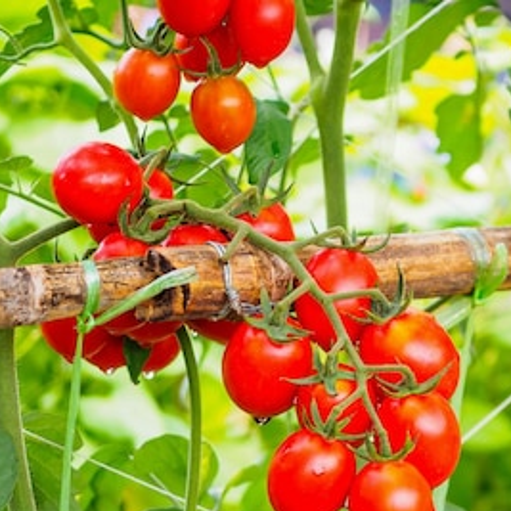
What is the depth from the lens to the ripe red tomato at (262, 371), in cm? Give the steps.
Edge pixels: (258, 327), (258, 420)
Physical size across the view: about 3.0 cm
Size in pixels = 420 - 327 = 93 px
Focal length: about 2830 px
Distance = focal length * physical size / size in pixels = 2830 * 3.0 / 93 = 91.3 cm
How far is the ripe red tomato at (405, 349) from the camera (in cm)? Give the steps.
Edge pixels: (361, 334), (460, 377)
Physical size across the view: about 3.5 cm
Size in pixels = sqrt((460 - 361)^2 + (377 - 334)^2) = 108 px
Distance = focal length * physical size / size in pixels = 2830 * 3.5 / 108 = 91.7 cm
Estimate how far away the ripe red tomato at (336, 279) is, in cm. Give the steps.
Edge pixels: (328, 248), (328, 349)
Physical size across the view: about 3.4 cm
Size in pixels = 349 - 248 = 101 px
Distance = focal length * physical size / size in pixels = 2830 * 3.4 / 101 = 95.3 cm
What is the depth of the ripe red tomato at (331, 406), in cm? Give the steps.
Edge pixels: (294, 410), (365, 410)
Physical size across the view: about 2.3 cm
Size in pixels = 365 - 294 = 71 px
Distance = focal length * physical size / size in pixels = 2830 * 2.3 / 71 = 91.7 cm
